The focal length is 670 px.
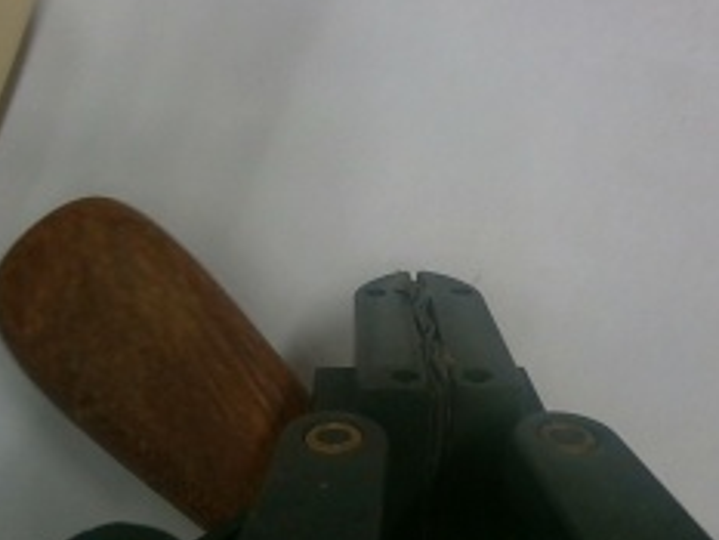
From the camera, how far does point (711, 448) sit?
109 mm

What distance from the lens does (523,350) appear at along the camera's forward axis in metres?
0.112

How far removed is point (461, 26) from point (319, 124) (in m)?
0.032

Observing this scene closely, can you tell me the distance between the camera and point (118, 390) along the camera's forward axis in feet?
0.310

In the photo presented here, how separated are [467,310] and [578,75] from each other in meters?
0.057

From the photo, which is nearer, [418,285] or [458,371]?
[458,371]

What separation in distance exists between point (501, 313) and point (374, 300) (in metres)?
0.029

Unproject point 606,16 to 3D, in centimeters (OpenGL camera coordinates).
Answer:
(4.5, 4.6, -12.6)

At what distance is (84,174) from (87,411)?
0.046 m

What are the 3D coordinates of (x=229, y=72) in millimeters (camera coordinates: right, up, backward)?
(-24, 36, -123)

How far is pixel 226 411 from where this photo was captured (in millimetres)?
82

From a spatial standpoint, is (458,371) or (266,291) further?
(266,291)

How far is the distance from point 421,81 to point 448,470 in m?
0.073

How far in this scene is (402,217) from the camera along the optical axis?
0.385 feet

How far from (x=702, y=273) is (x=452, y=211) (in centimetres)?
4.4

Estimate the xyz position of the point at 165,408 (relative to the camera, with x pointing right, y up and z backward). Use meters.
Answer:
(-0.026, -0.018, -0.087)

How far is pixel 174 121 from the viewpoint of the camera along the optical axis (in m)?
0.121

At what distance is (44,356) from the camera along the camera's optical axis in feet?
0.311

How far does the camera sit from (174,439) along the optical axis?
8.2 centimetres

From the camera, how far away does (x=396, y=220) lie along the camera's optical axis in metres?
0.117

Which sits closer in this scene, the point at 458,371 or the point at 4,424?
the point at 458,371
